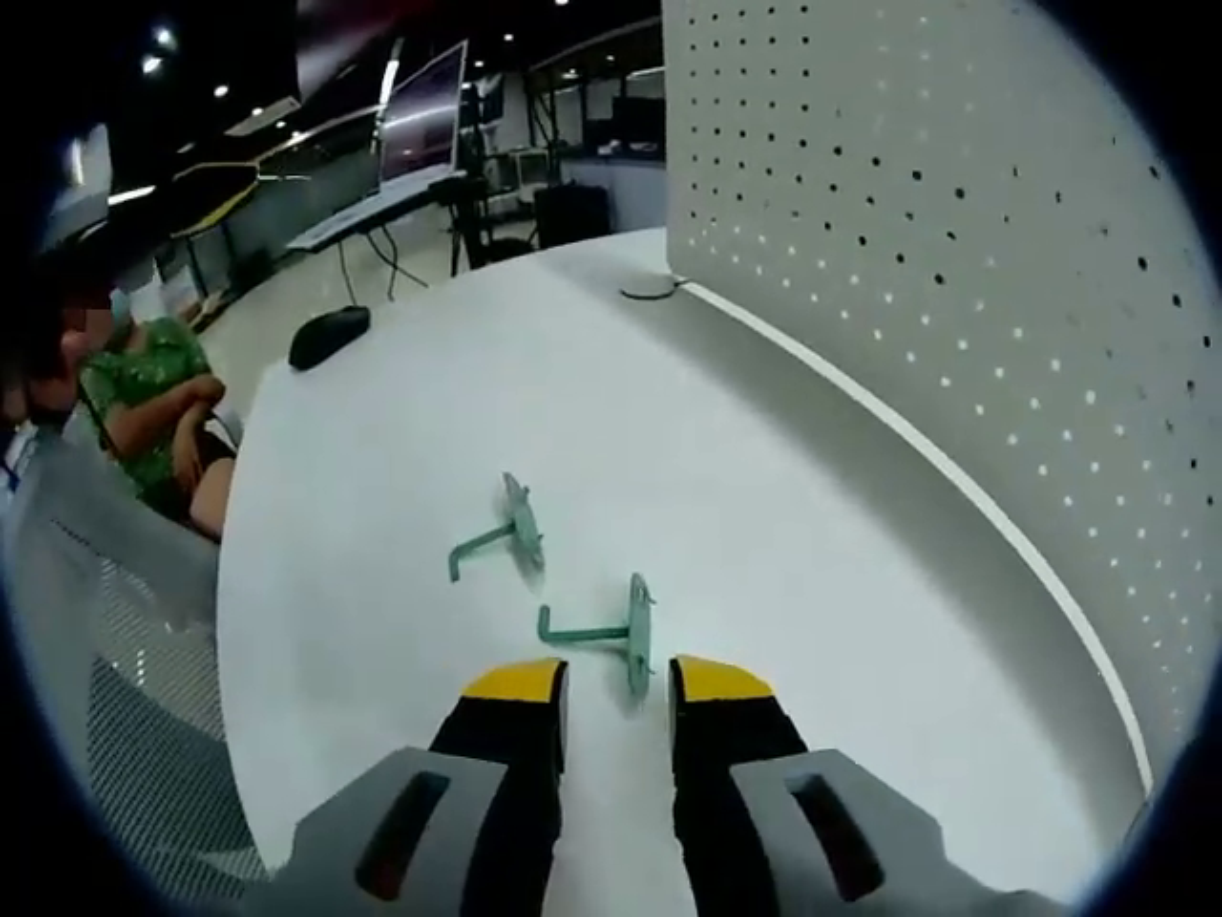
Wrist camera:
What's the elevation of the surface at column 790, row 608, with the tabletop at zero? 0 mm.
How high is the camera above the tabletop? 147 mm.
